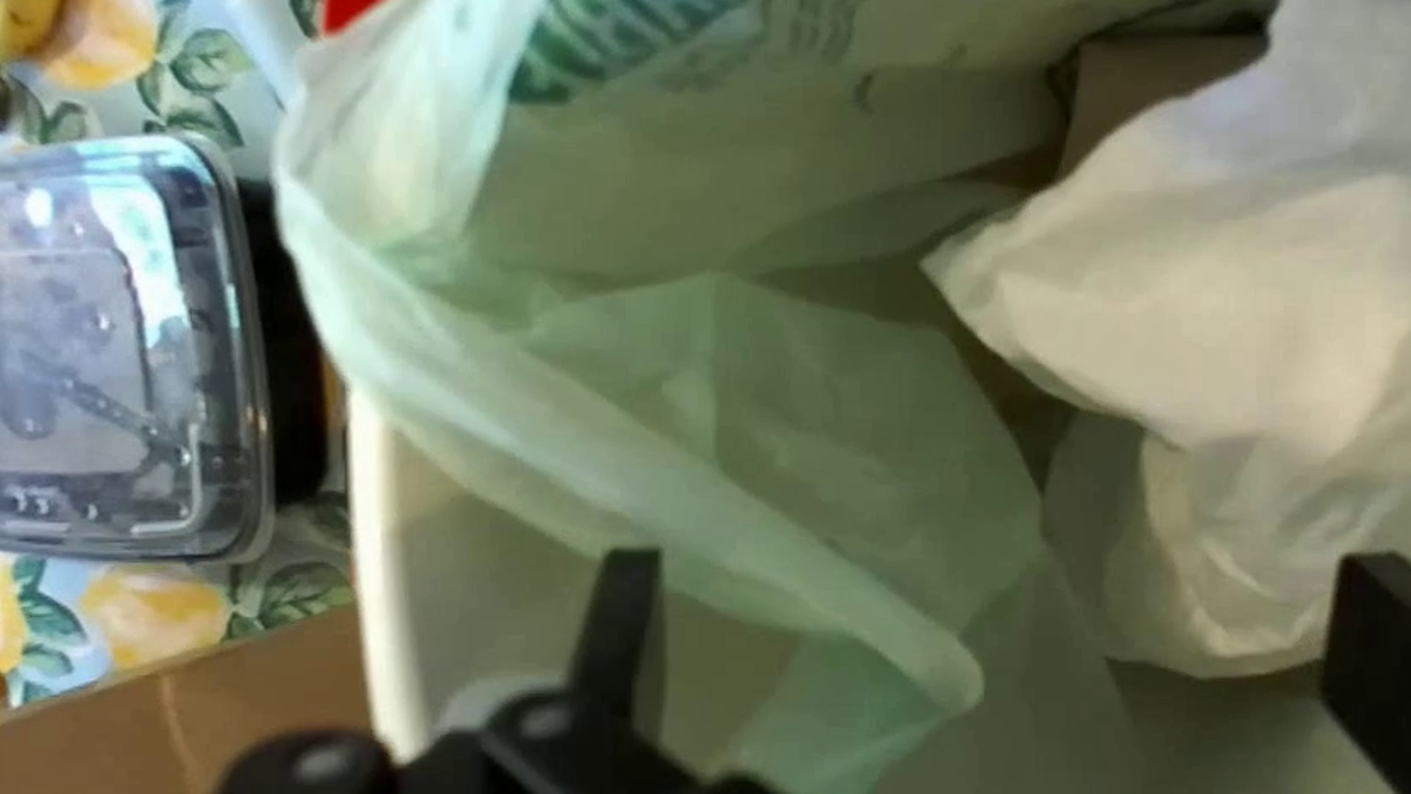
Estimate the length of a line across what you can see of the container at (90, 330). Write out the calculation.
Real span ≈ 15.0 cm
Opposite edges: (62, 147), (121, 559)
Span in the image = √((121 - 62)² + (559 - 147)²) = 416 px
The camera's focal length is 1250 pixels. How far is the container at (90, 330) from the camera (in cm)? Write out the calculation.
Distance = focal length · real span / span in the image = 1250 · 15.0 / 416 = 45.1 cm
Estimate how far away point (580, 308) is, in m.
0.165
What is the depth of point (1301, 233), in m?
0.162
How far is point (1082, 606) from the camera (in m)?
0.240
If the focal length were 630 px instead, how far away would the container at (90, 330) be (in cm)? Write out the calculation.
Distance = focal length · real span / span in the image = 630 · 15.0 / 416 = 22.7 cm
